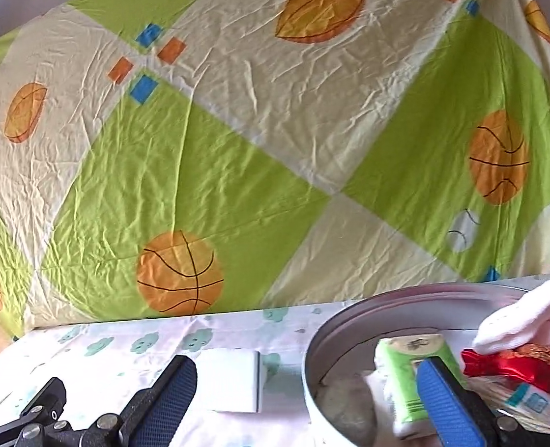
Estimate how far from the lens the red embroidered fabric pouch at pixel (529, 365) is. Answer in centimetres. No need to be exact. 12 centimetres
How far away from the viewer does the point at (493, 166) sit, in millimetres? 397 millimetres
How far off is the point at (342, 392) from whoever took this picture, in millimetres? 200 millimetres
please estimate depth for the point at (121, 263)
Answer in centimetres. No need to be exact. 45 centimetres
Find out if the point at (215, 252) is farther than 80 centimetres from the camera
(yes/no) no
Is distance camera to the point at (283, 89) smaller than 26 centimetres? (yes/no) no
